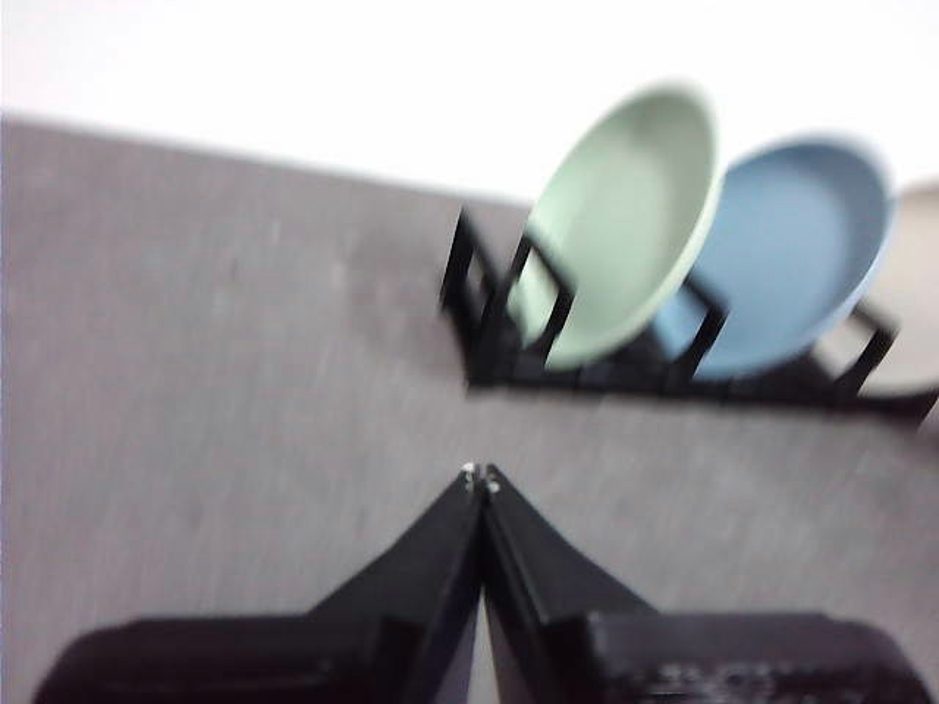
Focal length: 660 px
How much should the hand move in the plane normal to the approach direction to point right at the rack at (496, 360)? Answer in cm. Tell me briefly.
It's 0.9 cm to the right and 8.3 cm down.
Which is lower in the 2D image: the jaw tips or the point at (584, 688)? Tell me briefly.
The point at (584, 688) is lower in the 2D image.
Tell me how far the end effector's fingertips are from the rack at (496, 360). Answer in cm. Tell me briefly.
I'd put it at 30.6 cm.
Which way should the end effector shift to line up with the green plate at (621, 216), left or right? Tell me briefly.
Right, judging by the image.
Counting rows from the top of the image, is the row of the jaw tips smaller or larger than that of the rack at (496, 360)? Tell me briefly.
The row number is larger for the jaw tips.
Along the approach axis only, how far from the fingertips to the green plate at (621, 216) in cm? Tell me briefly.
Approx. 38.1 cm.
